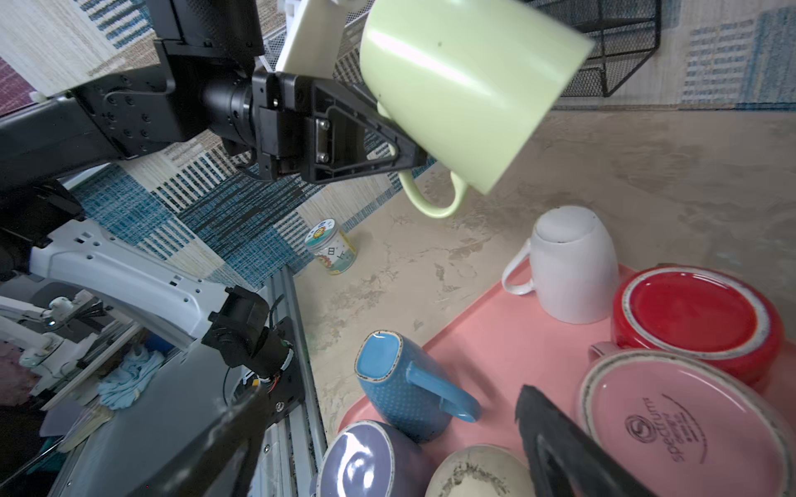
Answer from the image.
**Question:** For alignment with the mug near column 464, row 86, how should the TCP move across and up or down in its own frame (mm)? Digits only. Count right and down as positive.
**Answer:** (+35, -91)

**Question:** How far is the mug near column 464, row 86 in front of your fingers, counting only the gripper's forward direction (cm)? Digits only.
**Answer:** 8.4

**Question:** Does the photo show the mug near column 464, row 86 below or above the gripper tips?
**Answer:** above

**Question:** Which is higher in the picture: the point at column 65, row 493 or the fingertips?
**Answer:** the fingertips

